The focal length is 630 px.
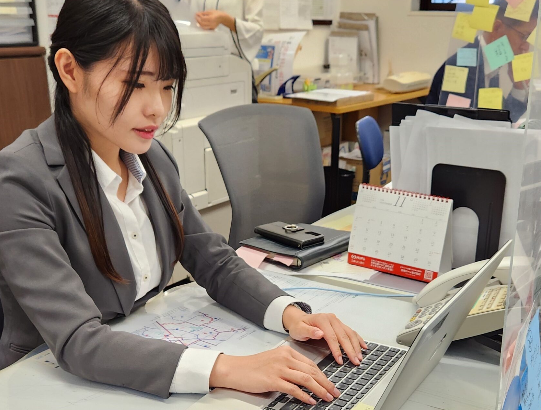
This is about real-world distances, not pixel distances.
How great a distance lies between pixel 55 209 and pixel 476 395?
30.1 inches

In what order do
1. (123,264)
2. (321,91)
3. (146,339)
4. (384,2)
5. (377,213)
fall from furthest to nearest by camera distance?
1. (384,2)
2. (321,91)
3. (377,213)
4. (123,264)
5. (146,339)

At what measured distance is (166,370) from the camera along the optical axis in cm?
95

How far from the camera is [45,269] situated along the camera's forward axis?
104 centimetres

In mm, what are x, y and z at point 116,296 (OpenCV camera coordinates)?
(-285, 169, 1186)

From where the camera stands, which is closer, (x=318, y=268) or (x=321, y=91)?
(x=318, y=268)

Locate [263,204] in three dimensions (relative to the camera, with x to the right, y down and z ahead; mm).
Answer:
(-23, -3, 2199)

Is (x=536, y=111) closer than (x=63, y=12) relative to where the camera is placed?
Yes

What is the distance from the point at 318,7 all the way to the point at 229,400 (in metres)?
4.02

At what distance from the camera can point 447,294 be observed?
1.17 metres

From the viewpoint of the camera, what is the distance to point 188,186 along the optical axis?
291cm

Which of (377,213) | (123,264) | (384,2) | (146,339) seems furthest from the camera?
(384,2)

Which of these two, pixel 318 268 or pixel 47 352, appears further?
pixel 318 268

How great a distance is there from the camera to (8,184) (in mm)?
1068

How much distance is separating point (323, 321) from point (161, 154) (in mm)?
533

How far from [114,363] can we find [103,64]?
1.64 ft

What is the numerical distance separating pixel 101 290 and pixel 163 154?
349 mm

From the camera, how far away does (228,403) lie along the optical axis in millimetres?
919

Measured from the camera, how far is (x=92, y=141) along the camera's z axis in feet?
3.96

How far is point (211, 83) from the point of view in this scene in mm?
2940

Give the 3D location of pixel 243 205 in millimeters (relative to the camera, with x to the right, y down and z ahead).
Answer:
(-90, 3, 2121)

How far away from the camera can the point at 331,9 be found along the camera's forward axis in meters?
4.69

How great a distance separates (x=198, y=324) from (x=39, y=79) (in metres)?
2.00
